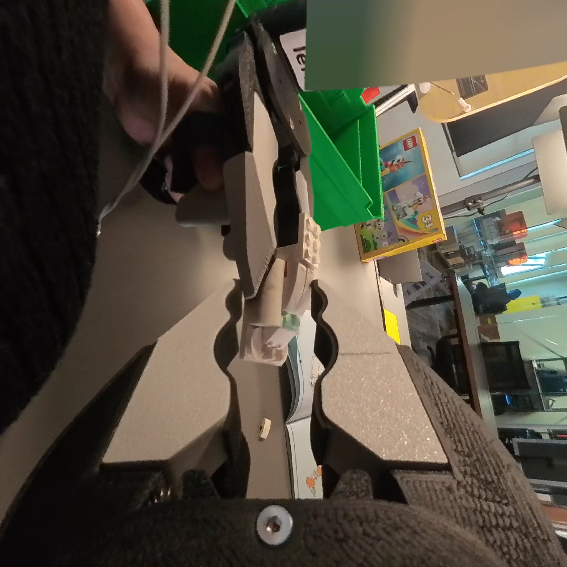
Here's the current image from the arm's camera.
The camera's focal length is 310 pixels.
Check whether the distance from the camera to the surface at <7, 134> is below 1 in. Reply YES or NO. NO
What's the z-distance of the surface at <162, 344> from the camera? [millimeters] About 93 mm.
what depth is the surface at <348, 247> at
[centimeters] 55.3 cm, roughly.
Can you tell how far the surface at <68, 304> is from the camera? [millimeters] 106 mm or so.
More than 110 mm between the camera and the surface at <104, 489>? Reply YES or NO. NO
